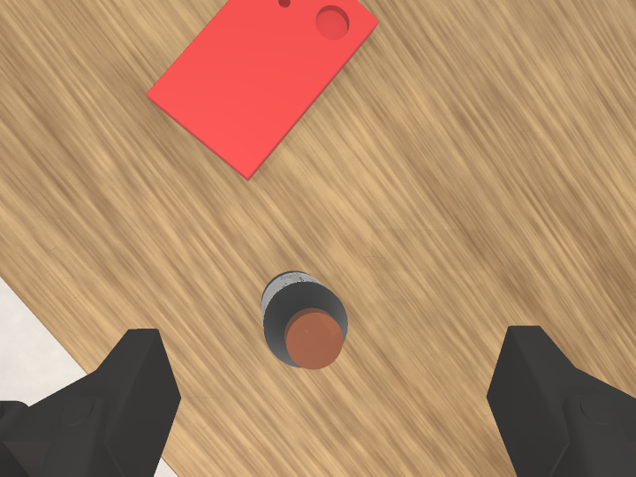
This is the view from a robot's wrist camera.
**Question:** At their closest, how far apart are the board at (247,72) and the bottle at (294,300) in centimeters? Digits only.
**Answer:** 7.6

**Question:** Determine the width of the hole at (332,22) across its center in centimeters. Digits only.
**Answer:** 2.6

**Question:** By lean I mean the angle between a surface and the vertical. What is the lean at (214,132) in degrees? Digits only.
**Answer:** 90

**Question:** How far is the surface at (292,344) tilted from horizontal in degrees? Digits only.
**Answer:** 0

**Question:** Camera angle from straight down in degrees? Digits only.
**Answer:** 9

